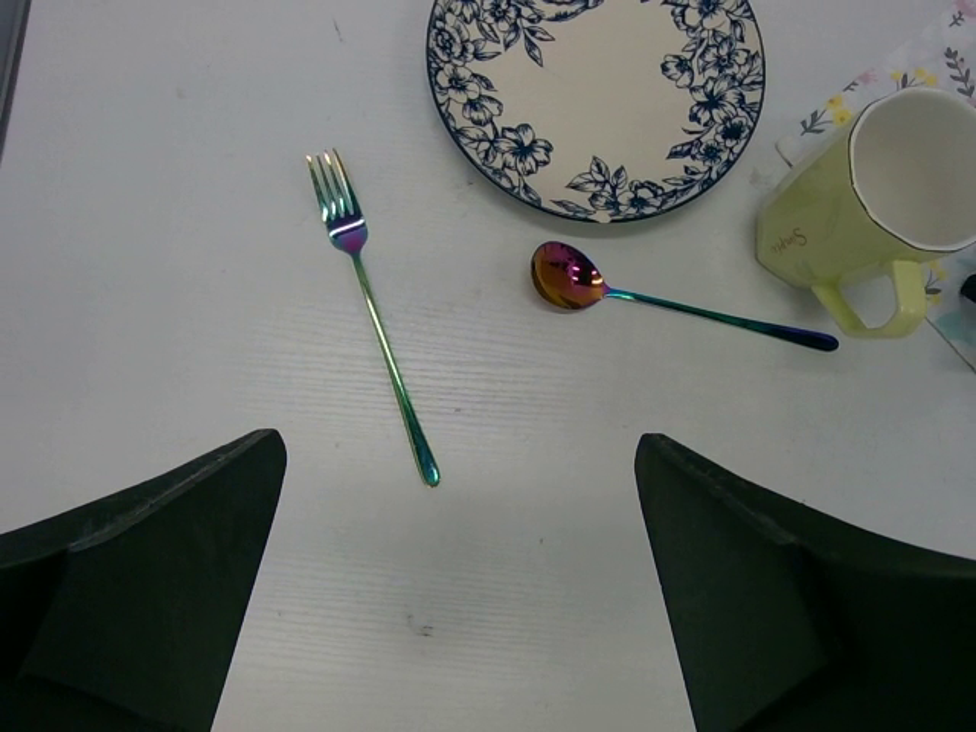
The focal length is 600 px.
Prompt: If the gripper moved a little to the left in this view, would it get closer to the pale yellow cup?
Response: no

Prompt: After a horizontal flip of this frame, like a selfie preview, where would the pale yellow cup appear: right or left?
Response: left

